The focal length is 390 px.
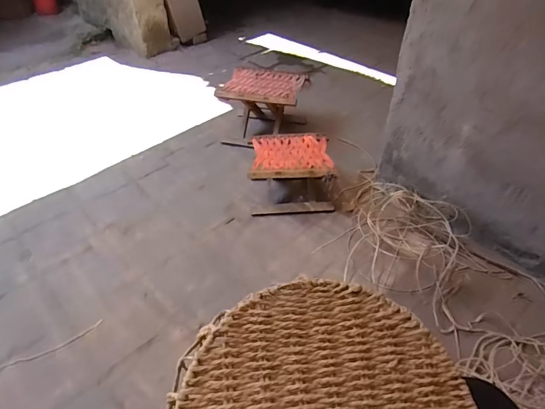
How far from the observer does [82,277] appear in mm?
1173

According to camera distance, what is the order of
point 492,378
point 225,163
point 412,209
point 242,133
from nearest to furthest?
1. point 492,378
2. point 412,209
3. point 225,163
4. point 242,133

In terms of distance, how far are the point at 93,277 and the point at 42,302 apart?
14.3 centimetres

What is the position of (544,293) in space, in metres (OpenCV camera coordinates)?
(0.801, 0.263, 1.154)

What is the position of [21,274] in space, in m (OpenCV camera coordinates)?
(-0.769, 0.215, 1.201)

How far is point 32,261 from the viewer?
1242mm

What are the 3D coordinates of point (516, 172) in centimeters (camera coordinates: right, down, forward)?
(67.0, -8.8, 107.8)

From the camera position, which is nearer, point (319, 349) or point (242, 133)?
point (319, 349)

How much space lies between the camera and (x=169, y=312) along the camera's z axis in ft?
3.46

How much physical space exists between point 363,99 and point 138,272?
155.7 centimetres

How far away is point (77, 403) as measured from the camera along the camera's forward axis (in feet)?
2.94

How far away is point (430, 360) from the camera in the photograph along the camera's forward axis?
39.3 centimetres

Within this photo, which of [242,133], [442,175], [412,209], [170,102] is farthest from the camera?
[170,102]

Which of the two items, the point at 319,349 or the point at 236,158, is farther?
the point at 236,158

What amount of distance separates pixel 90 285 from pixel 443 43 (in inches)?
47.15

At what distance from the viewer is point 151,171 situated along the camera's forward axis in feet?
5.09

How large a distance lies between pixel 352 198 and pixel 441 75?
0.50m

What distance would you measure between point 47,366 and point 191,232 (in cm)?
54.0

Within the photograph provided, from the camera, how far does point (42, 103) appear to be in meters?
2.27

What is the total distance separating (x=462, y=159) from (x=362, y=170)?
1.460 ft

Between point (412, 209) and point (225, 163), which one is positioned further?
point (225, 163)

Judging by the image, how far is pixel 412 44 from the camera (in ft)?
3.63

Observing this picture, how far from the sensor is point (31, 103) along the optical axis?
226.2 centimetres
